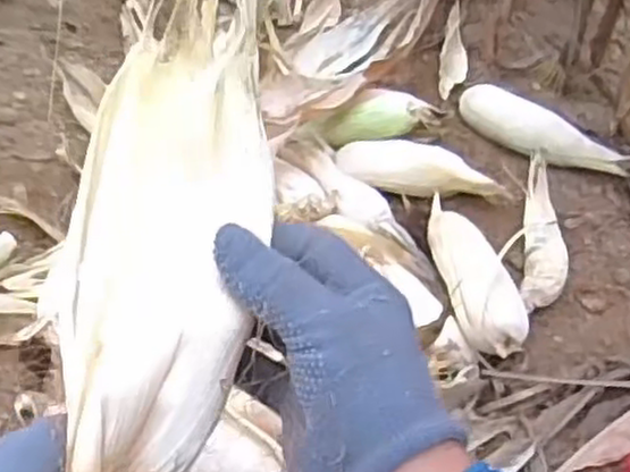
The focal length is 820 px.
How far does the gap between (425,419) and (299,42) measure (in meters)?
1.169

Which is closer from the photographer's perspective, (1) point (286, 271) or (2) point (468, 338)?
(1) point (286, 271)

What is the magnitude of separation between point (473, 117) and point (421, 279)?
310 millimetres

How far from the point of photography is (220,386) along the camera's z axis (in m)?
0.322

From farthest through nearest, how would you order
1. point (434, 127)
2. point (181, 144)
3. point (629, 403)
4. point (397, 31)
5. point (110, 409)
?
point (397, 31) → point (434, 127) → point (629, 403) → point (181, 144) → point (110, 409)

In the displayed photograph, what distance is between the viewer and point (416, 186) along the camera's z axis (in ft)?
3.322

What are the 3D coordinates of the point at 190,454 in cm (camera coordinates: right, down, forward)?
(-4.9, 8.5, 32.0)

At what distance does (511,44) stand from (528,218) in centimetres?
41.1

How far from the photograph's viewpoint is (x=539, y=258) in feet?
2.978

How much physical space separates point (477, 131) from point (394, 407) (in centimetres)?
86.6

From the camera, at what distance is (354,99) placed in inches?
42.96

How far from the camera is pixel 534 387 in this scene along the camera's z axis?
827 millimetres

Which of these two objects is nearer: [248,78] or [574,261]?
[248,78]

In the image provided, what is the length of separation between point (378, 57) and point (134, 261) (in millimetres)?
1000

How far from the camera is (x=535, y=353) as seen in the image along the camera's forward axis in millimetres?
867

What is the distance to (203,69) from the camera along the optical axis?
0.353 meters

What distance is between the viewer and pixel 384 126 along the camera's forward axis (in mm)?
1064

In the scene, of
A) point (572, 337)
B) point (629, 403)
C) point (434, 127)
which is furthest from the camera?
point (434, 127)

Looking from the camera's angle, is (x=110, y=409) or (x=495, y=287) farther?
(x=495, y=287)

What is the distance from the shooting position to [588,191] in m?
1.030

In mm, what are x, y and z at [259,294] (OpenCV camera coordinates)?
(-21, 22, 311)

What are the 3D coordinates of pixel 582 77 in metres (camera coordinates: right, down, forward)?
(0.404, -0.239, 1.239)

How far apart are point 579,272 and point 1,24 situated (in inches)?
33.74
